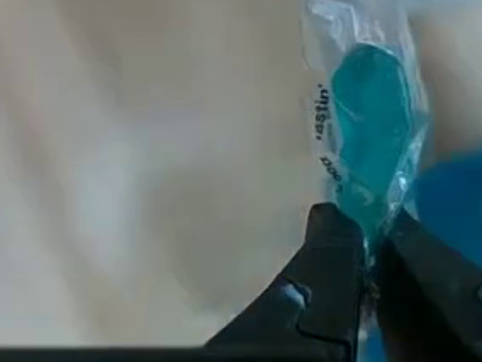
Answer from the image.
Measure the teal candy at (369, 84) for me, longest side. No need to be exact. 4 centimeters.
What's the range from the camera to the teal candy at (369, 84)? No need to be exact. 11 centimeters.
